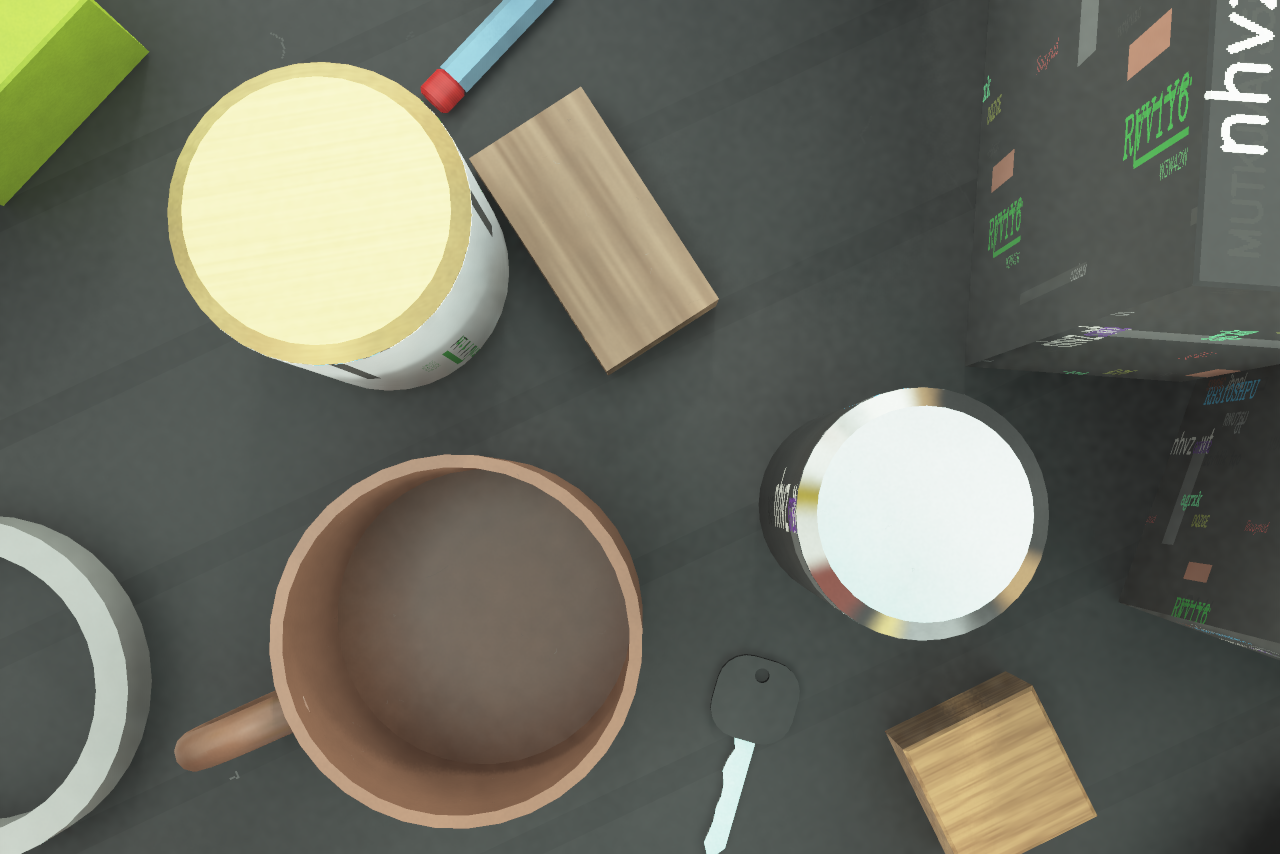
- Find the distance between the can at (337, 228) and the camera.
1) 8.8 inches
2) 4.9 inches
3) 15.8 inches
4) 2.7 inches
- 3
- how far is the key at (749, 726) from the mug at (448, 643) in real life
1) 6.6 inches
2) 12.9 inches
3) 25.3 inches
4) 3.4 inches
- 4
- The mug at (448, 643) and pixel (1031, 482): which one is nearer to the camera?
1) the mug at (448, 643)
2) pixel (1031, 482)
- 2
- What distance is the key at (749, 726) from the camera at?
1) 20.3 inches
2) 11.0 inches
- 1
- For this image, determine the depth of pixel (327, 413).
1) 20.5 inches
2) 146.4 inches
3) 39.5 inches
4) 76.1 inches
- 1
